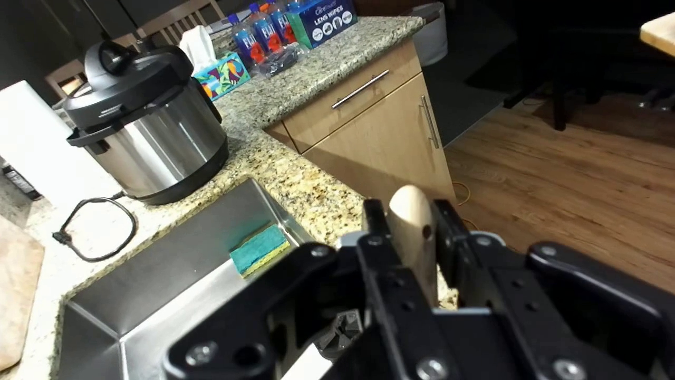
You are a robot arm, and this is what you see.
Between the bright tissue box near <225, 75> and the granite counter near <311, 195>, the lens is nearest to the granite counter.
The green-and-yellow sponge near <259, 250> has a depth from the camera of 78.1 cm.
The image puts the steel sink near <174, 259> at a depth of 75.6 cm.
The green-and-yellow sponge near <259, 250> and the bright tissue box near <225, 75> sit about 65.6 cm from each other.
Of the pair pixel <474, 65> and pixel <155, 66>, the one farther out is pixel <474, 65>.
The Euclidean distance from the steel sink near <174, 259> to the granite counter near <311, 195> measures 33.7 cm.
